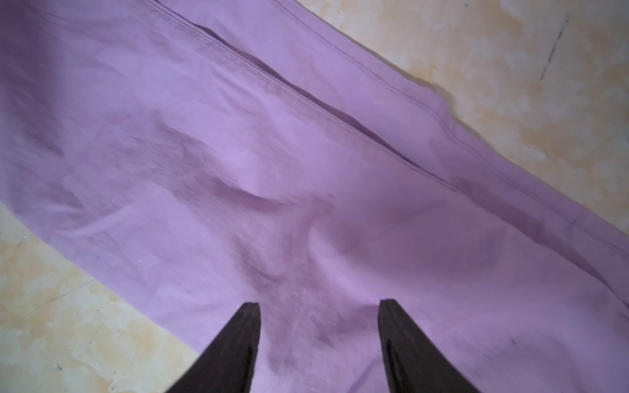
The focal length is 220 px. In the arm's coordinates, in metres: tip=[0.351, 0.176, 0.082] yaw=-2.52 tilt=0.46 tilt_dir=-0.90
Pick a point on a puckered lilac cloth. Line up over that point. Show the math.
Puckered lilac cloth: at (226, 161)
Where the gripper would land: (318, 268)
Offset right in the picture ≈ -0.066 m
Offset up in the picture ≈ 0.072 m
Picture right, in the arm's axes = (cos(yaw), sin(yaw)) = (cos(-2.52), sin(-2.52)) = (-0.813, -0.582)
Picture up, in the arm's axes = (-sin(yaw), cos(yaw)) = (0.582, -0.813)
Move = offset right · picture right + offset up · picture up = -0.066 · (-0.813, -0.582) + 0.072 · (0.582, -0.813) = (0.096, -0.020) m
Goal = tip + move = (0.351, 0.176) + (0.096, -0.020) = (0.447, 0.156) m
Distance to move = √(0.096² + (-0.020)²) = 0.098 m
Lined up to begin with (within 0.02 m)? 0.098 ≥ 0.02, so no
